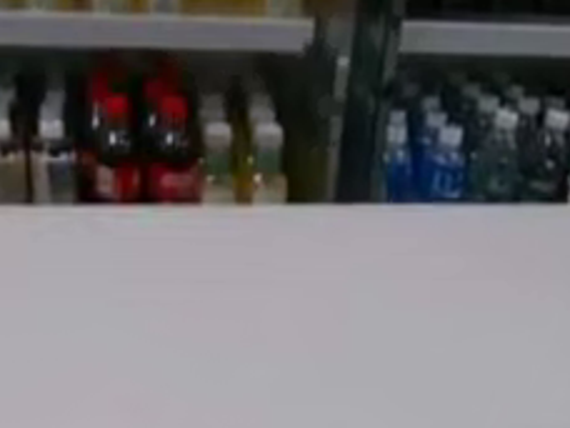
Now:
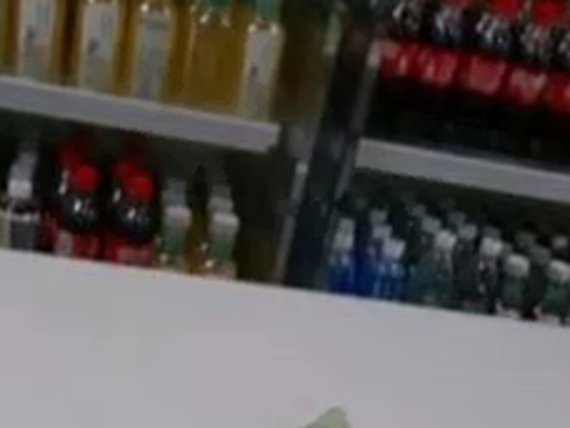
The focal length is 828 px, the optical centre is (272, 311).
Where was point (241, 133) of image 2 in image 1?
[272, 35]
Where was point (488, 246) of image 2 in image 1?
[553, 118]
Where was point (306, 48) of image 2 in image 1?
out of view
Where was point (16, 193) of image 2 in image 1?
[48, 134]
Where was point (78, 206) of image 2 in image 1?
[113, 138]
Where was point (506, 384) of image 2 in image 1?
out of view
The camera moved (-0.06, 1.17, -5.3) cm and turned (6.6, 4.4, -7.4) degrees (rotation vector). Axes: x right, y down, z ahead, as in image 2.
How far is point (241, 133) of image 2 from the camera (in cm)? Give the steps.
Same point in image 1: (272, 35)
Lens distortion: small
Without the rotation = (272, 35) rotated by (-6.6, -4.4, 7.4) degrees = (238, 135)
Shift in x = 238 − 241 = -3 px, too small to triangulate
Estimated depth ≈ 112.2 cm
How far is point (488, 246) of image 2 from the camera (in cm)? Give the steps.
Same point in image 1: (553, 118)
Lens distortion: small
Without the rotation = (553, 118) rotated by (-6.6, -4.4, 7.4) degrees = (495, 251)
Shift in x = 495 − 488 = 7 px, too small to triangulate
Estimated depth ≈ 130.0 cm
